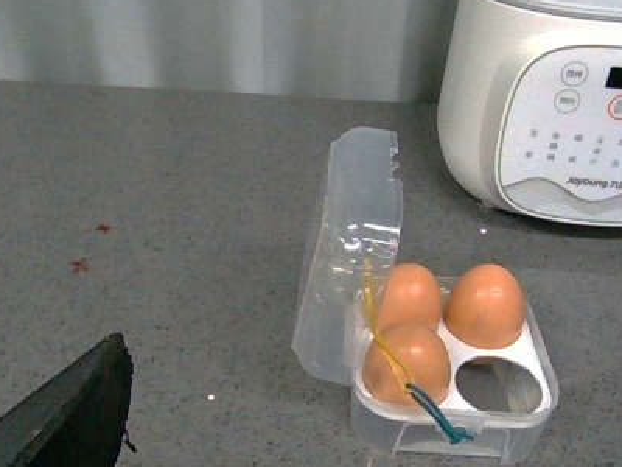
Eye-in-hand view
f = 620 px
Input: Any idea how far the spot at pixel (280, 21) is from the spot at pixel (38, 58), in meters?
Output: 0.281 metres
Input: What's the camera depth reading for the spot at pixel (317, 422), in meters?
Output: 0.320 metres
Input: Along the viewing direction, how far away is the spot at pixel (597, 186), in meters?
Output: 0.443 metres
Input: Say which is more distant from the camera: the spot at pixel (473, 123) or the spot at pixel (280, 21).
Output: The spot at pixel (280, 21)
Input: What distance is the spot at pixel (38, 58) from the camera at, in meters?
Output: 0.707 metres
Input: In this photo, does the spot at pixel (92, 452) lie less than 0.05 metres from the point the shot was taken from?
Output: No
